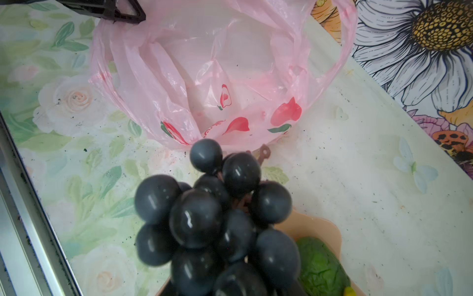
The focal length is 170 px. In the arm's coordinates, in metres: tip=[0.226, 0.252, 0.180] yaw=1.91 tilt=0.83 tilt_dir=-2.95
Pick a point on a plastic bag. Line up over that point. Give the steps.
Plastic bag: at (214, 77)
Where the gripper would land: (212, 233)
Gap right in the image ~ -0.005 m
Gap up in the image ~ 0.277 m
Image right, in the arm's axes = (cos(yaw), sin(yaw)) = (cos(1.91), sin(1.91)) = (-0.333, 0.943)
Image up, in the arm's axes = (-sin(yaw), cos(yaw)) = (-0.943, -0.333)
Move = gap right * image right + gap up * image up = -0.005 * (-0.333, 0.943) + 0.277 * (-0.943, -0.333) = (-0.260, -0.097) m
Goal = tip + move = (0.226, 0.252) + (-0.260, -0.097) = (-0.034, 0.155) m
Length of the move = sqrt((-0.260)**2 + (-0.097)**2) = 0.278 m
Lined up to begin with (within 0.02 m)? 0.278 >= 0.02, so no
